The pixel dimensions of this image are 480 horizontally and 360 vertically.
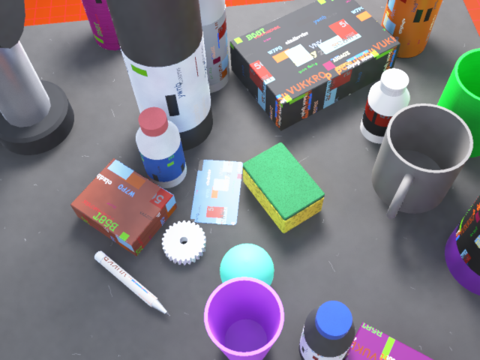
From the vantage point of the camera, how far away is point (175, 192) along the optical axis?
2.150 ft

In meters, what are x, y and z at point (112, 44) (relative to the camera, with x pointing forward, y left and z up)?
(0.758, 0.177, 0.188)

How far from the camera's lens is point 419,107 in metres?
0.60

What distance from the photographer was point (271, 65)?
26.76 inches

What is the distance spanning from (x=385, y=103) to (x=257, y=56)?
172 millimetres

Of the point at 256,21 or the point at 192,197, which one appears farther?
the point at 256,21

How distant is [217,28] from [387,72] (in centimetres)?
20.3

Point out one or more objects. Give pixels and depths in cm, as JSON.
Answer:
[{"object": "marker", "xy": [130, 282], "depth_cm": 58.8}, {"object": "mug", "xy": [424, 148], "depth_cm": 66.0}]

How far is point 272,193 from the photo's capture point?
605 millimetres

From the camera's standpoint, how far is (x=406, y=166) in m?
0.56

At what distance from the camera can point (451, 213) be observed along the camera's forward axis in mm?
631

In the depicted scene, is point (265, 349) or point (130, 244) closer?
point (265, 349)

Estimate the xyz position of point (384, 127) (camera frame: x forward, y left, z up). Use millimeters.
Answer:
(654, -173, 62)

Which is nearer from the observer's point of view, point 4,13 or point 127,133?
point 4,13

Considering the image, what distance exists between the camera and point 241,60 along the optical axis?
697mm

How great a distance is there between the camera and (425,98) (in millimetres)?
716

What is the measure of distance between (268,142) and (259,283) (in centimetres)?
23.7

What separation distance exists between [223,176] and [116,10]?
0.24 meters
